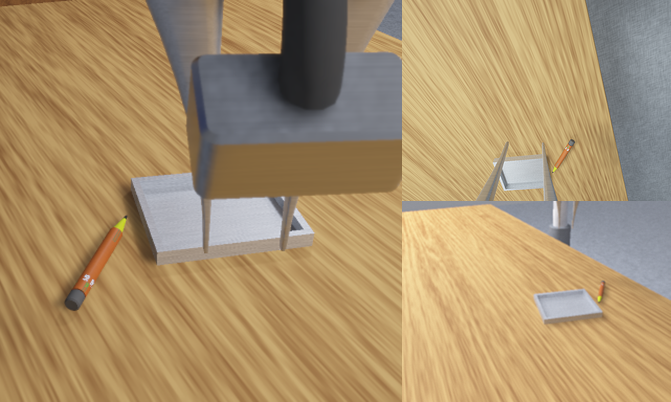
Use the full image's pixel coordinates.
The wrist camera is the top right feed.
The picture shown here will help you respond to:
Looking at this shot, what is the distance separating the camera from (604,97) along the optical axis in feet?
0.731

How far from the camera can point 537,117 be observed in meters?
0.243

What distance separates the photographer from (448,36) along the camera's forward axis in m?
0.189

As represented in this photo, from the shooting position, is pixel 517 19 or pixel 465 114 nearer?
pixel 517 19

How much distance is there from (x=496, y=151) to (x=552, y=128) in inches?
5.70

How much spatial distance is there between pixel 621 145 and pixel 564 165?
1.054 metres

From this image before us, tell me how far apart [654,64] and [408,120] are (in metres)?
1.211

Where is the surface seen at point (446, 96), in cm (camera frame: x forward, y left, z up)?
(23.0, 17.3, 0.7)

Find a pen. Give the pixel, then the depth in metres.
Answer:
(564, 154), 0.267 metres

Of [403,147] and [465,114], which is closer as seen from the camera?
[465,114]

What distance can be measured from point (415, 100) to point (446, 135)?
9.2 centimetres

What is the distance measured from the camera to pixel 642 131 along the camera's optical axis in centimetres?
99.9

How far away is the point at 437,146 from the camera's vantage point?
0.281 meters

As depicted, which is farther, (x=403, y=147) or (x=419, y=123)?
(x=403, y=147)

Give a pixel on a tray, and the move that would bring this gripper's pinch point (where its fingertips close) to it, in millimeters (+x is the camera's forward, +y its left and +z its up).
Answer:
(521,172), offset (186, 26, -141)

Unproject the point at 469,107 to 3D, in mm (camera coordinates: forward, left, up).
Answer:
(238, 133, -15)

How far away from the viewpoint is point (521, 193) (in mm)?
342

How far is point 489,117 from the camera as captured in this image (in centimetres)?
24.6

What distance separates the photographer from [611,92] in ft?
2.858
